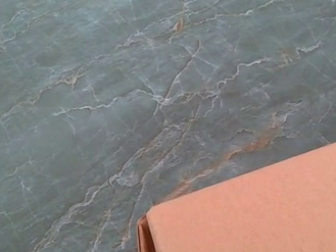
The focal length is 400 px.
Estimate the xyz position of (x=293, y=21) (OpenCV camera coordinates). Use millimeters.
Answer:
(73, -60, 235)

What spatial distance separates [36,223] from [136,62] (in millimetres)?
102

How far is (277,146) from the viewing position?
0.194 metres

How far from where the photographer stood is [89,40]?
24.3 cm

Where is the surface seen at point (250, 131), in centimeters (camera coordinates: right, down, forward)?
(4.1, 0.3, 19.9)

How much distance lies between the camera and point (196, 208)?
0.072m

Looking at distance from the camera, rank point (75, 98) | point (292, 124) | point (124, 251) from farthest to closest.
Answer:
point (75, 98) → point (292, 124) → point (124, 251)

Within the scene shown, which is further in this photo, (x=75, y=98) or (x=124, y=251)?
(x=75, y=98)

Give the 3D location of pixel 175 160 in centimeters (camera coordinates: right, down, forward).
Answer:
(0.4, 1.7, 19.5)

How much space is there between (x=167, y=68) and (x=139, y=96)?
0.023 meters

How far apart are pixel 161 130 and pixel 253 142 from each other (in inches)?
1.82

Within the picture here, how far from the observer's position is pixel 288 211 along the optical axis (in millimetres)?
67

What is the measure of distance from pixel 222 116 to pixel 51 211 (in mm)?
96

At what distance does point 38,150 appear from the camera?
0.674 feet

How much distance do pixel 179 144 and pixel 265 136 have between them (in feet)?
0.141

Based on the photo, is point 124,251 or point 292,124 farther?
point 292,124

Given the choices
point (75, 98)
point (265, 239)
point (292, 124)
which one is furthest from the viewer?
point (75, 98)

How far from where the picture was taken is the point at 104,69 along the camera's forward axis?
0.753 feet

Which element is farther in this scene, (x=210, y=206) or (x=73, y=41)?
(x=73, y=41)

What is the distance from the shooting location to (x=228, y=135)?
199mm

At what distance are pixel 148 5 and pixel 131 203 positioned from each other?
0.422 ft

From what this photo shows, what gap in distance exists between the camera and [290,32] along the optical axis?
23.1 cm

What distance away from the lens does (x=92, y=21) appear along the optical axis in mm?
250
